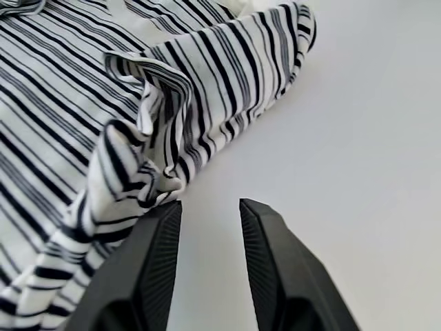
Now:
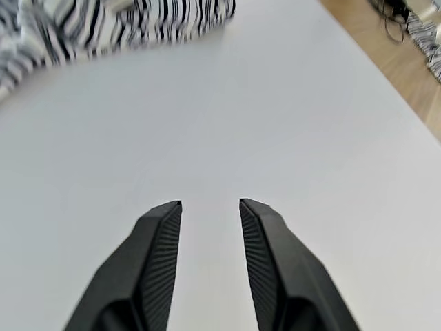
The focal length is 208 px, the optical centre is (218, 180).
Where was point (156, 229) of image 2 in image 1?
on the gripper
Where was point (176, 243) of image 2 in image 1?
on the gripper
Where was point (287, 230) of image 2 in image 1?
on the gripper
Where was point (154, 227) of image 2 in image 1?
on the gripper
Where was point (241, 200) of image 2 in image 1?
on the gripper
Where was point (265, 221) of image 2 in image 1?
on the gripper
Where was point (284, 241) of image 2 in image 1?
on the gripper
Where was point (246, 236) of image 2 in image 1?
on the gripper
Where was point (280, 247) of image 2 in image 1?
on the gripper
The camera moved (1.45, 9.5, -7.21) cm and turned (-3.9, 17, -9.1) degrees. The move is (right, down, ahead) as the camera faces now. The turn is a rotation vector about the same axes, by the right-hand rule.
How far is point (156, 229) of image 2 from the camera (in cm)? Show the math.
In image 1: it moves with the camera, so can't triangulate
Depth by eye ≈ 7.2 cm
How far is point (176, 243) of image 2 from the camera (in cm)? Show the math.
In image 1: it moves with the camera, so can't triangulate
Depth by eye ≈ 8.6 cm
